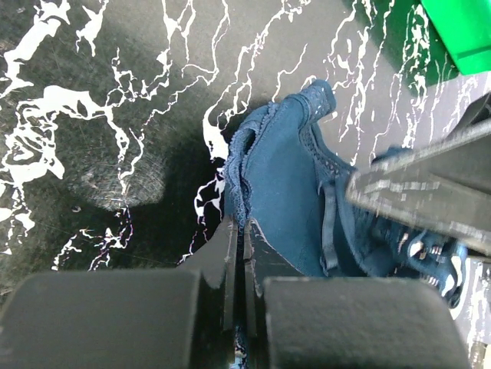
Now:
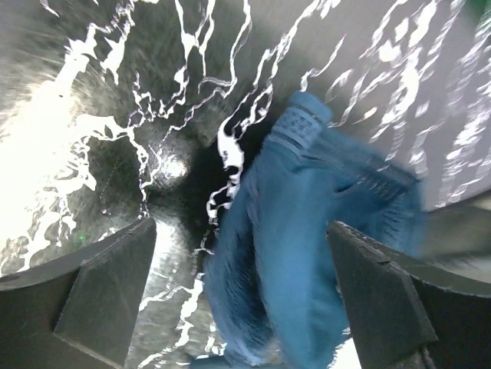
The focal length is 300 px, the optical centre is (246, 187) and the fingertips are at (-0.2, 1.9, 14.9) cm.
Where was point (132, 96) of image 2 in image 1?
[111, 71]
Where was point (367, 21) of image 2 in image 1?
[324, 33]
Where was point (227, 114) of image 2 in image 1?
[211, 102]
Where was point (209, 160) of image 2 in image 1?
[194, 149]
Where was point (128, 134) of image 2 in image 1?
[106, 114]
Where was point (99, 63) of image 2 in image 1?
[74, 31]
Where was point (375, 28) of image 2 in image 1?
[332, 38]
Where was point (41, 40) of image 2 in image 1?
out of view
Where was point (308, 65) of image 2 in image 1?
[282, 62]
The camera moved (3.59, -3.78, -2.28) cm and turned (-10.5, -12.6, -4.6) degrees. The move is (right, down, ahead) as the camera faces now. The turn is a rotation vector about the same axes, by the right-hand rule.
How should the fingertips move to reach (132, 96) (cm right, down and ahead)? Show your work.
Same point in image 1: (111, 71)
Lens distortion: small
Corrected for the turn = (111, 71) rotated by (10.5, 12.6, 4.6) degrees = (188, 5)
Disparity in y = 5 - 96 = -91 px
Pixels from centre = 5 - 187 = -182 px
Depth = (focal length · move down - pixels from centre · move ahead) / disparity = (300 · (-3.78) - (-182) · (-2.28)) / (-91) = (-1134 - 414.96) / (-91) = -1548.96 / (-91) = 17.0 cm
Right of the camera = (x - centre x) · depth / focal length = (132 - 246) · 17.0 / 300 = -6.5 cm
Down from the camera = (y - centre y) · depth / focal length = (96 - 187) · 17.0 / 300 = -5.2 cm
From the fingertips = (right, down, depth) - fingertips = (-6.5, -5.2, 17.0) - (-0.2, 1.9, 14.9) = (-6.3, -7.1, 2.1) cm
Between the fingers? no
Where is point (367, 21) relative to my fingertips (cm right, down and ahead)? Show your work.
Same point in image 1: (324, 33)
Lens distortion: small
Corrected for the turn = (324, 33) rotated by (10.5, 12.6, 4.6) degrees = (434, -54)
Disparity in y = -54 - 21 = -75 px
Pixels from centre = -54 - 187 = -241 px
Depth = (focal length · move down - pixels from centre · move ahead) / disparity = (300 · (-3.78) - (-241) · (-2.28)) / (-75) = (-1134 - 549.48) / (-75) = -1683.48 / (-75) = 22.4 cm
Right of the camera ≈ 9.2 cm
Down from the camera ≈ -12.6 cm
From the fingertips = (right, down, depth) - fingertips = (9.2, -12.6, 22.4) - (-0.2, 1.9, 14.9) = (9.4, -14.5, 7.5) cm
Between the fingers? no
